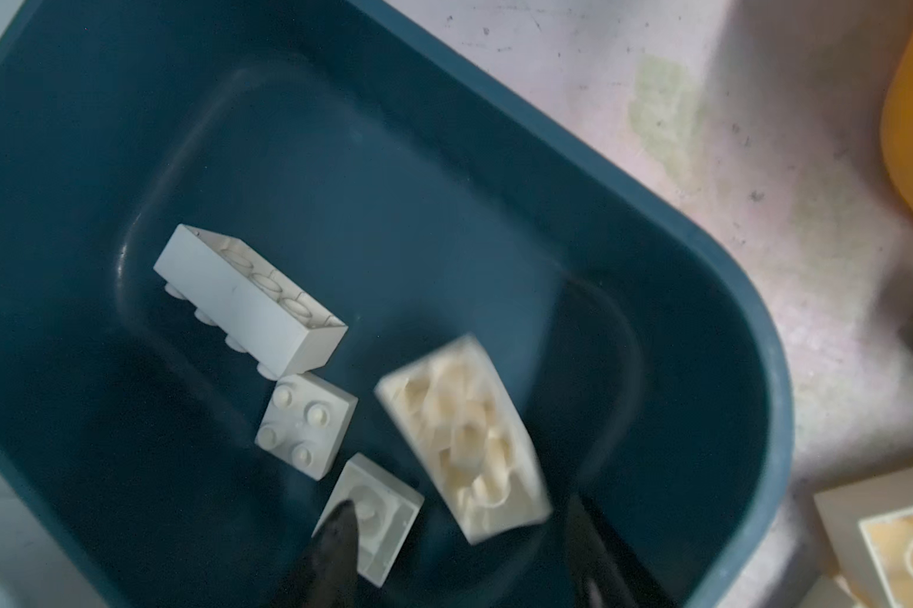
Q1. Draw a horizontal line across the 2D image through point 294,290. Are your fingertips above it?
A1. No.

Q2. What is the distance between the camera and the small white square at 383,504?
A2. About 14.3 cm.

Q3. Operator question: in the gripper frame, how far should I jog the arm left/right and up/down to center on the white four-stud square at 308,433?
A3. Left by 5.8 cm and down by 2.9 cm.

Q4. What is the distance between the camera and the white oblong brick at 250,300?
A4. About 14.5 cm.

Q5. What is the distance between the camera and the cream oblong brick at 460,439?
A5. About 12.8 cm.

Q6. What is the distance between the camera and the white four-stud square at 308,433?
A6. About 15.5 cm.

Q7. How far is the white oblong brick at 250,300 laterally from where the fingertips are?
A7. Left by 7.6 cm.

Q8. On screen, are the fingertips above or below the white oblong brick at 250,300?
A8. Below.

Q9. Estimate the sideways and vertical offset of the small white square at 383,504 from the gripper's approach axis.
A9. Left by 2.7 cm and down by 4.2 cm.

